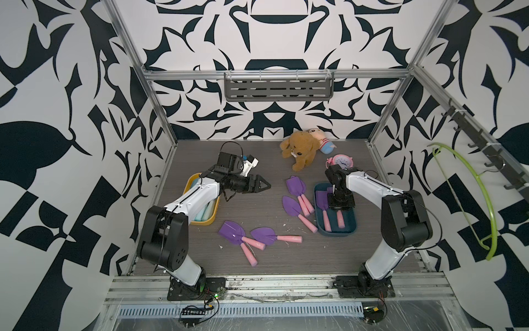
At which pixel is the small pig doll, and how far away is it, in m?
(327, 146), 1.119 m
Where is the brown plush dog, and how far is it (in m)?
(302, 146), 0.970 m
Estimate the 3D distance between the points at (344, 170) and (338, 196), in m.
0.12
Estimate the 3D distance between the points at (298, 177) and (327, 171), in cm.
22.1
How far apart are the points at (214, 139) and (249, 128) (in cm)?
22.8
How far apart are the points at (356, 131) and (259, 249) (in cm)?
86.7
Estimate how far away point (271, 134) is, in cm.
124.5
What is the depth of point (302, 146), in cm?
96.8
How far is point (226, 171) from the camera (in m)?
0.71
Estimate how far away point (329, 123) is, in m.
1.19
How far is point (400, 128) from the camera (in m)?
1.03
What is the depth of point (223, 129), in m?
1.21
